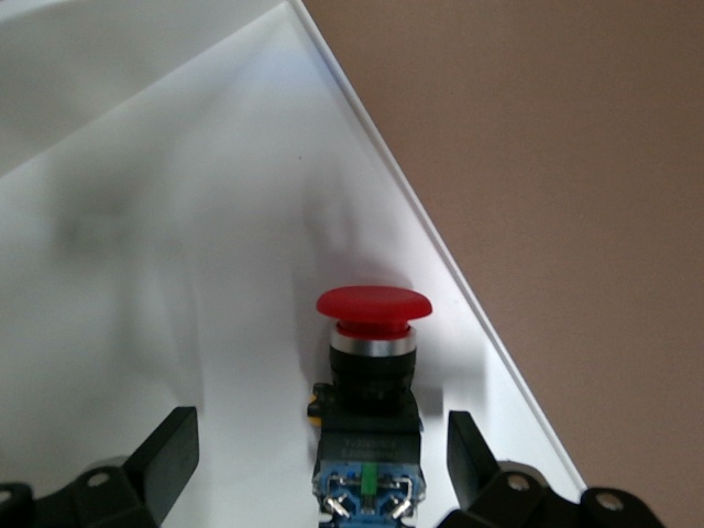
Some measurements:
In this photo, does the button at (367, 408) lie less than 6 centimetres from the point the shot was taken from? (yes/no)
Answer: No
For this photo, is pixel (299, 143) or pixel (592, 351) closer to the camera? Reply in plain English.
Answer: Looks like pixel (299, 143).
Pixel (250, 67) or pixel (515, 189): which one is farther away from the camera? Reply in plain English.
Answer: Pixel (515, 189), by depth.
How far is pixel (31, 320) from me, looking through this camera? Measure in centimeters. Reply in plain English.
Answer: About 16.6 centimetres.
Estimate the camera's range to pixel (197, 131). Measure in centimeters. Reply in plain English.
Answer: Roughly 16.0 centimetres.
